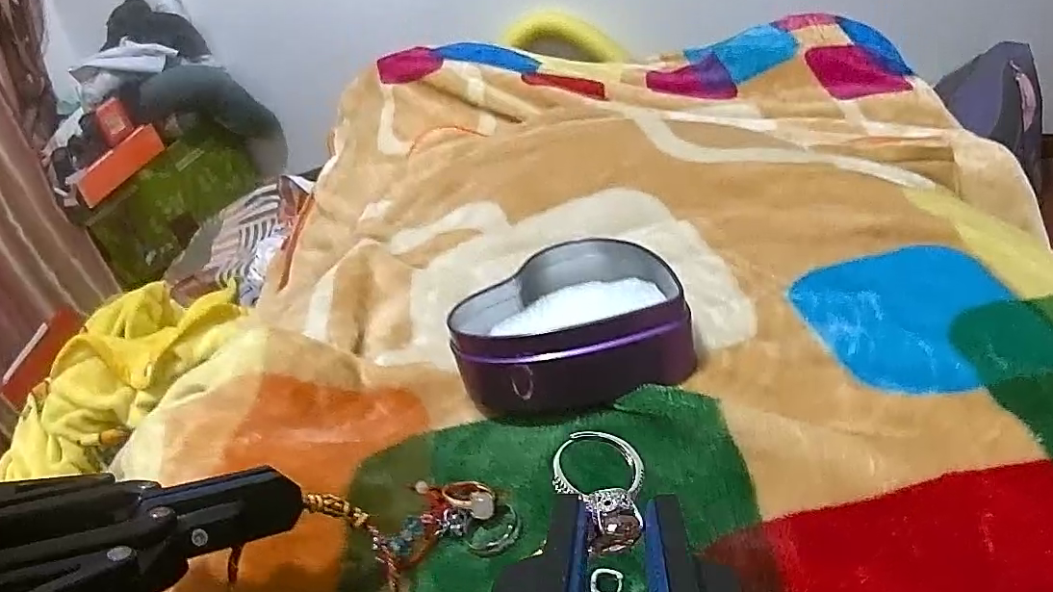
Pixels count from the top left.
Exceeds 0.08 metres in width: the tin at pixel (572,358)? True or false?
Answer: true
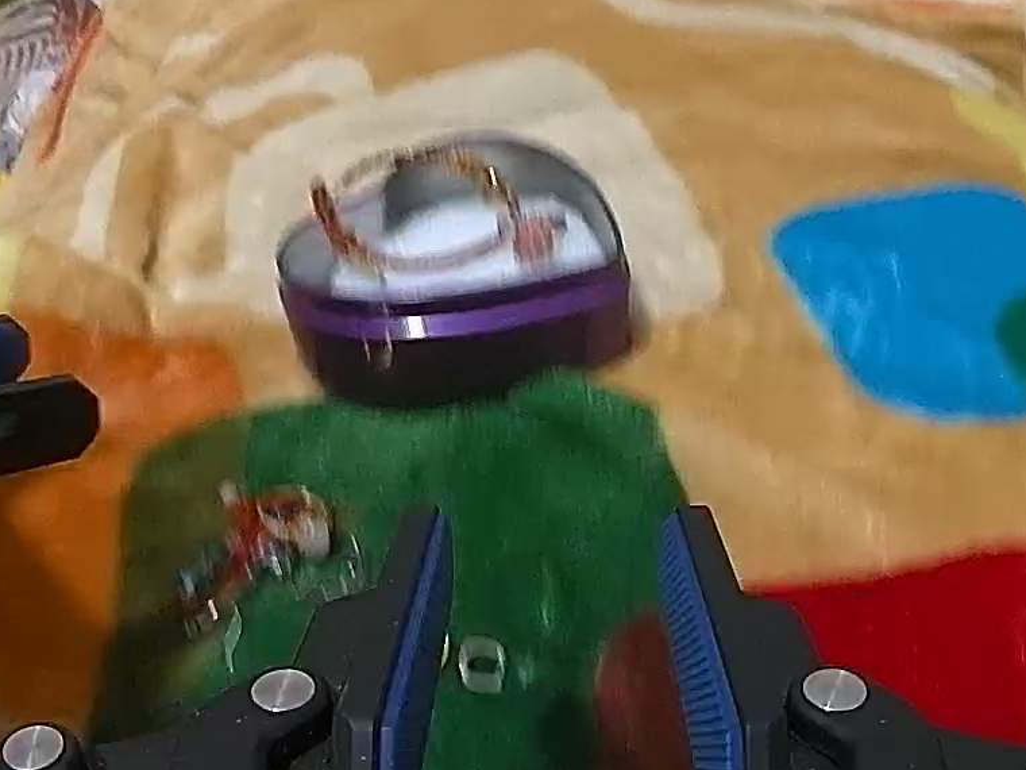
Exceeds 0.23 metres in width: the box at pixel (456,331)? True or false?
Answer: false
